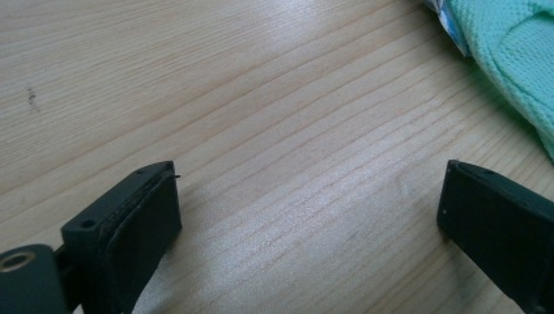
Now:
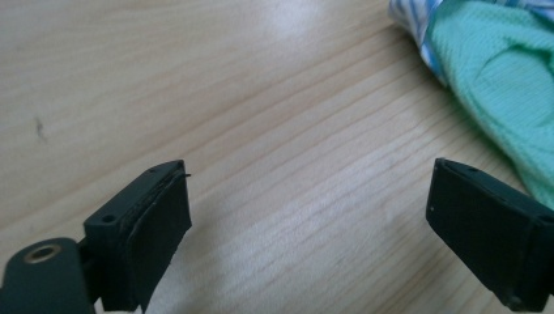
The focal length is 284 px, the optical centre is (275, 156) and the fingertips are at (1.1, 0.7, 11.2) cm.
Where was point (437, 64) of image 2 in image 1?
[456, 31]
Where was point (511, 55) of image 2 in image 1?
[536, 22]
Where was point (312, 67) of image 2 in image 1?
[322, 37]
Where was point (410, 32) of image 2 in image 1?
[426, 1]
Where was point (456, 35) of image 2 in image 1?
[478, 0]
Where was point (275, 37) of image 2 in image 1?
[282, 6]
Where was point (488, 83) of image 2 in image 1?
[511, 51]
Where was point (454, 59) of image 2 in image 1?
[475, 24]
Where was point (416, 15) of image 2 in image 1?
out of view
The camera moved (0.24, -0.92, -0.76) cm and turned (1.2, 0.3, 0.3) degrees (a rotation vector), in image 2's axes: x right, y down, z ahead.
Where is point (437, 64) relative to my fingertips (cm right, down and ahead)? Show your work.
Match in image 1: (456, 31)
Lens distortion: small
With the camera's turn undone = (456, 31) rotated by (-1.2, -0.3, -0.3) degrees = (452, 38)
Disparity in y = 38 - 64 = -26 px
Pixels from centre = 38 - 156 = -118 px
Depth = (focal length · move down - pixels from centre · move ahead) / disparity = (284 · (-0.92) - (-118) · (-0.76)) / (-26) = (-261.28 - 89.68) / (-26) = -350.96 / (-26) = 13.5 cm
Right of the camera = (x - centre x) · depth / focal length = (437 - 275) · 13.5 / 284 = 7.7 cm
Down from the camera = (y - centre y) · depth / focal length = (64 - 156) · 13.5 / 284 = -4.4 cm
From the fingertips = (right, down, depth) - fingertips = (7.7, -4.4, 13.5) - (1.1, 0.7, 11.2) = (6.6, -5.1, 2.3) cm
Is that point where the fingertips would close? no
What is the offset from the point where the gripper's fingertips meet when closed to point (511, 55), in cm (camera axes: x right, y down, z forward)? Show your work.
Match in image 1: (536, 22)
Lens distortion: small
With the camera's turn undone = (536, 22) rotated by (-1.2, -0.3, -0.3) degrees = (530, 28)
Disparity in y = 28 - 55 = -27 px
Pixels from centre = 28 - 156 = -128 px
Depth = (focal length · move down - pixels from centre · move ahead) / disparity = (284 · (-0.92) - (-128) · (-0.76)) / (-27) = (-261.28 - 97.28) / (-27) = -358.56 / (-27) = 13.3 cm
Right of the camera ≈ 11.2 cm
Down from the camera ≈ -4.8 cm
From the fingertips = (right, down, depth) - fingertips = (11.2, -4.8, 13.3) - (1.1, 0.7, 11.2) = (10.1, -5.5, 2.1) cm
Is that point where the fingertips would close? no
